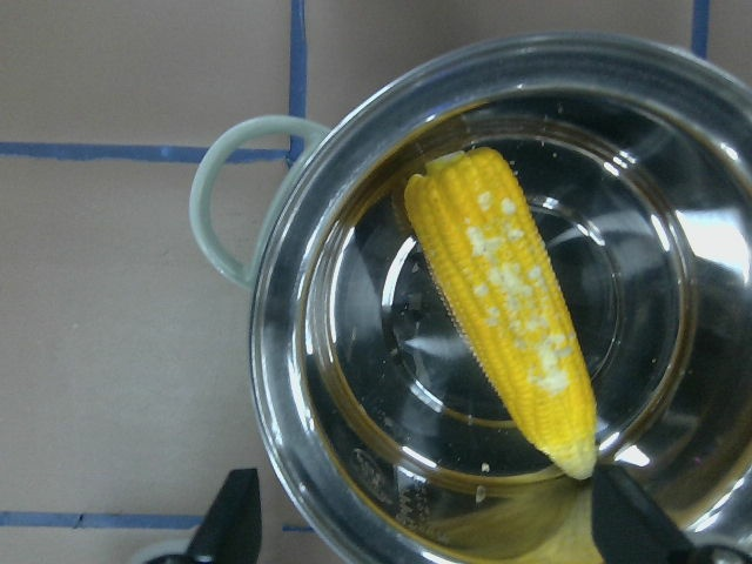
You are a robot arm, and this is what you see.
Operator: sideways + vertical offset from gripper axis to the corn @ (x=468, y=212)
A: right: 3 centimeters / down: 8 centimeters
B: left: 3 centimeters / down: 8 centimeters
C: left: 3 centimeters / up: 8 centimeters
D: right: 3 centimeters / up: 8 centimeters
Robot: D
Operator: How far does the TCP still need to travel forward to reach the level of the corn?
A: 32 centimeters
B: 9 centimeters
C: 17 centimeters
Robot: B
